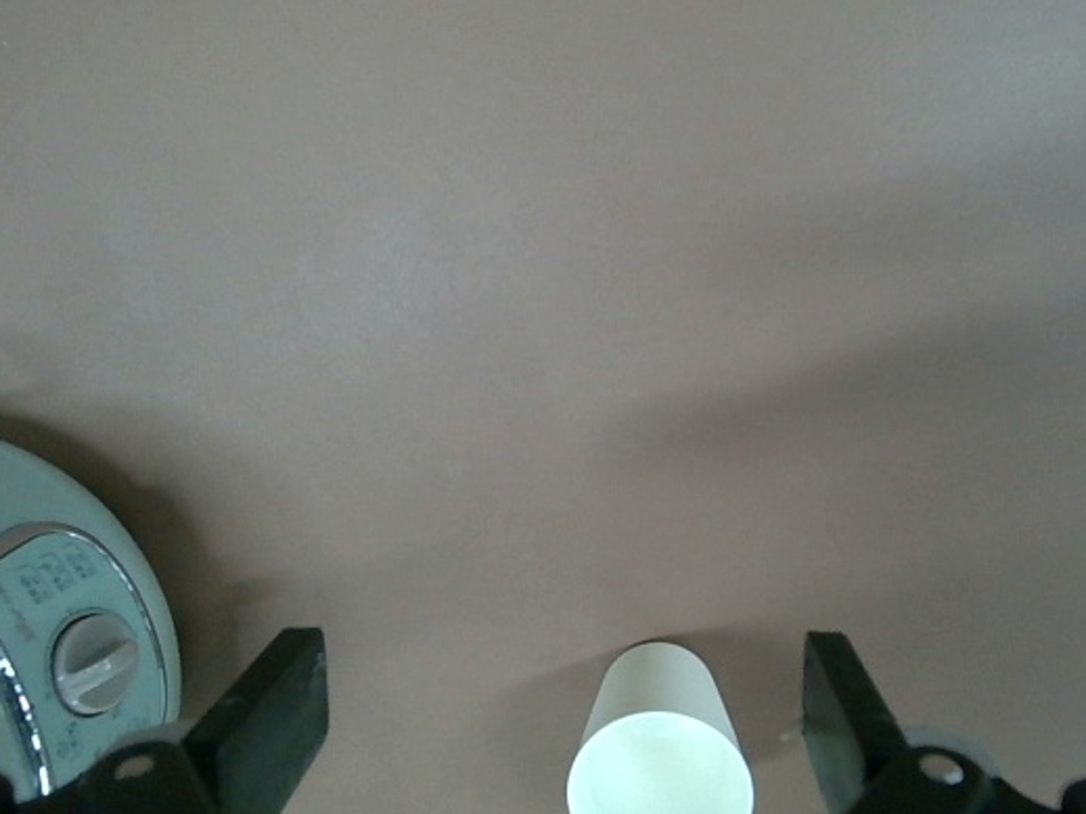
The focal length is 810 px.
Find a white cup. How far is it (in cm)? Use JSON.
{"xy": [658, 783], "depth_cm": 33.4}
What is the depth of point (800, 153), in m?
0.37
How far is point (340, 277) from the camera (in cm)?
39.1
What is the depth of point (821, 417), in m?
0.39
